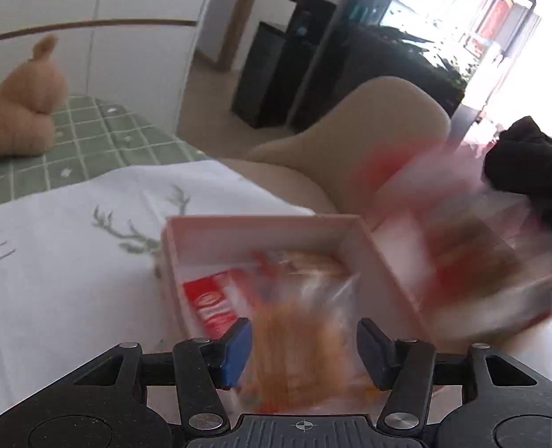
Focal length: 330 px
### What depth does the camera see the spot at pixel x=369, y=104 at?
Its depth is about 0.94 meters.

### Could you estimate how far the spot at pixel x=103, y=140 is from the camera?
Roughly 0.41 meters from the viewpoint.

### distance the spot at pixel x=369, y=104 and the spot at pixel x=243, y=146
1.20 meters

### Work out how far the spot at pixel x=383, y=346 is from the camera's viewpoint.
Roughly 0.10 meters from the viewpoint.

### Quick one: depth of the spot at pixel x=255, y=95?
Estimated at 2.13 meters.

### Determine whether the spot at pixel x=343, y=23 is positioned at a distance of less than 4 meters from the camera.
Yes

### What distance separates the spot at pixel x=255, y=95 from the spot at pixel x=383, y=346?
They're about 2.24 meters apart.

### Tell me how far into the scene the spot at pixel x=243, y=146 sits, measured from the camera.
It's about 2.03 meters away.

